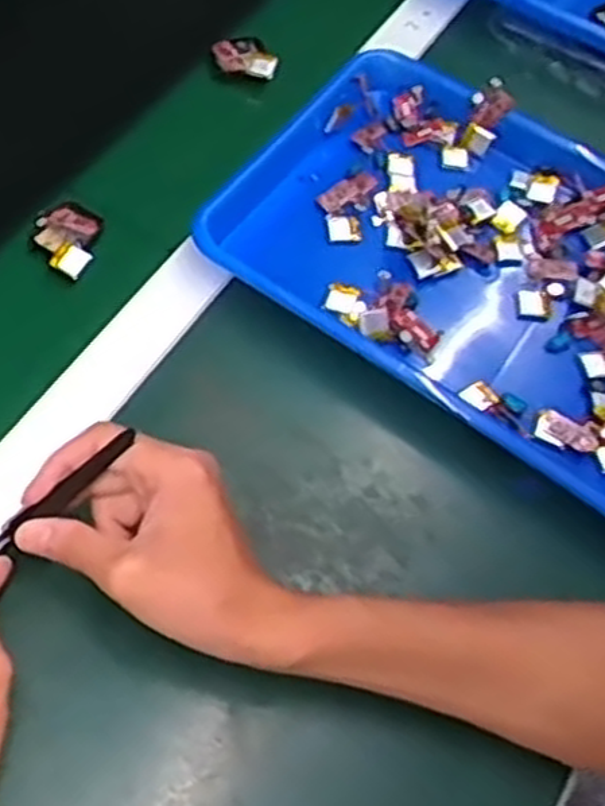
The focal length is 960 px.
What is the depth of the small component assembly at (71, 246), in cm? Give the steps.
Edges: (84, 207), (49, 268)
Physical size ≈ 4.6 cm
Size in pixels = sqrt((84 - 49)^2 + (268 - 207)^2) = 70 px
Depth = focal length * physical size / size in pixels = 960 * 4.6 / 70 = 63.1 cm
